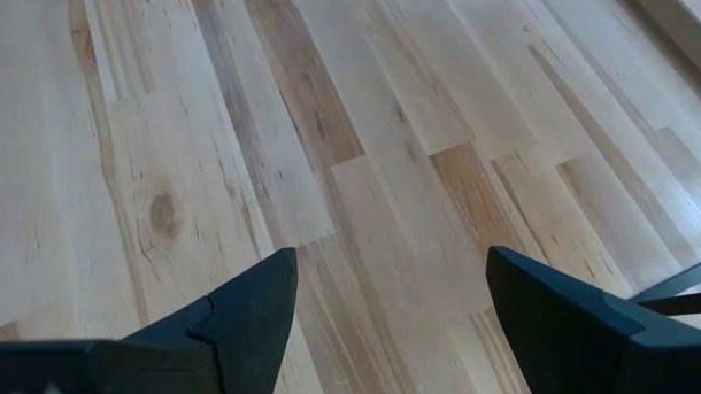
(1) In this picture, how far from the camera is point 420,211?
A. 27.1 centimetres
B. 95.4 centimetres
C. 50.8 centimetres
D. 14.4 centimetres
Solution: A
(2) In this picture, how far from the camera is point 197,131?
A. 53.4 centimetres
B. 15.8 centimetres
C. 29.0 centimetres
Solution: C
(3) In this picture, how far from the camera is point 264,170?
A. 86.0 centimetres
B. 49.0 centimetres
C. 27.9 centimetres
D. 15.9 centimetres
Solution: C
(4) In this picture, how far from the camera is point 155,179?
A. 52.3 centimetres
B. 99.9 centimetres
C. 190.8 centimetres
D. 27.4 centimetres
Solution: D
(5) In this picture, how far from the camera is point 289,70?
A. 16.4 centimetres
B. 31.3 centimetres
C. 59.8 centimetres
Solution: B
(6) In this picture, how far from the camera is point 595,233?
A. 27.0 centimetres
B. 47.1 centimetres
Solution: A
